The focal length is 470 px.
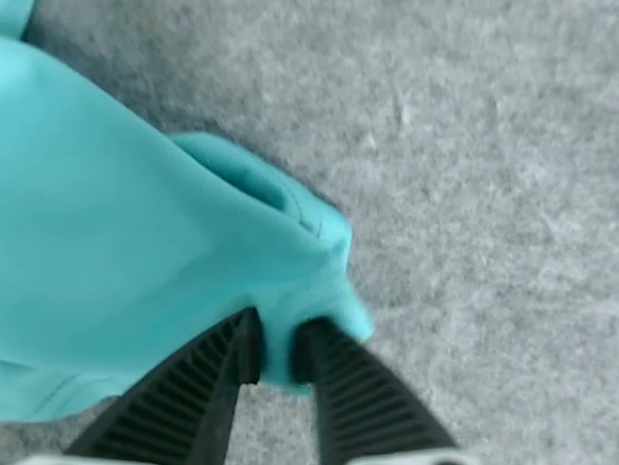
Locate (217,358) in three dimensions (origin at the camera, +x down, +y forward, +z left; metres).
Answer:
(0.029, 0.107, 0.021)

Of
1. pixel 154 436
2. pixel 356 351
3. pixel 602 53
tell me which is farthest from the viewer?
pixel 602 53

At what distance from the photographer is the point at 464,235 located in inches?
6.23

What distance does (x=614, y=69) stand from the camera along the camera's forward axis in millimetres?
155

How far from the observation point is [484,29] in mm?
159

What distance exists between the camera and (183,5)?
0.170 meters

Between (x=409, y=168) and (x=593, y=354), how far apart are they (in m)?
0.085

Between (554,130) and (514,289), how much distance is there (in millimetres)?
54

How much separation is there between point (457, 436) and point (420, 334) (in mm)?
35

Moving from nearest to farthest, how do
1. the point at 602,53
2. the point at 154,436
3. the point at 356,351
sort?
the point at 154,436 < the point at 356,351 < the point at 602,53

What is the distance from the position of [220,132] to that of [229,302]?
0.063 metres

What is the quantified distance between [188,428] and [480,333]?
4.15 inches

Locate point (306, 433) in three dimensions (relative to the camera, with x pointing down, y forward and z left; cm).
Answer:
(6.9, 16.2, 0.1)

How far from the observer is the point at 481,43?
159 mm

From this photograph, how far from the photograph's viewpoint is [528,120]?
15.7cm

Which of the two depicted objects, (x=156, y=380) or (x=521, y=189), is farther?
(x=521, y=189)

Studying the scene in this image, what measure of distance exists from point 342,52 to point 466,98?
1.77 inches

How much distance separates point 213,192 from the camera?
13.5 cm

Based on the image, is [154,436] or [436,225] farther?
[436,225]

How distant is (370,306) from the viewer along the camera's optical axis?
160mm

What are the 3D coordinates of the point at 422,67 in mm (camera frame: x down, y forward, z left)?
(-56, 161, -38)

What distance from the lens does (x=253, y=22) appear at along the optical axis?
167mm

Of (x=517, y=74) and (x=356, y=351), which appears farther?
(x=517, y=74)
